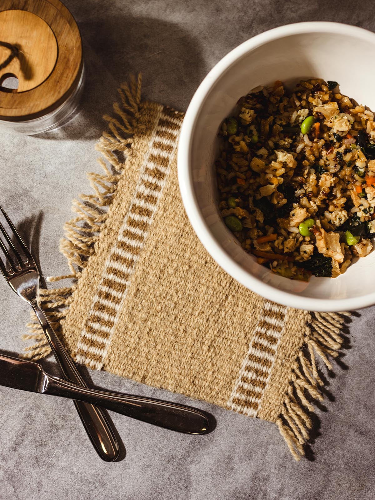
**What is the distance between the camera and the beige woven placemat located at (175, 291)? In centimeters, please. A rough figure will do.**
The beige woven placemat located at (175, 291) sits about 36 centimeters away.

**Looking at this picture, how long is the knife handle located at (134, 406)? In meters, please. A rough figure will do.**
0.12 meters end to end.

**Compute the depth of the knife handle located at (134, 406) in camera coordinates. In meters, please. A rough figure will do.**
I'd estimate 0.36 meters.

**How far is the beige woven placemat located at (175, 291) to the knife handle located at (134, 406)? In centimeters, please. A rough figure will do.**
Around 9 centimeters, point to point.

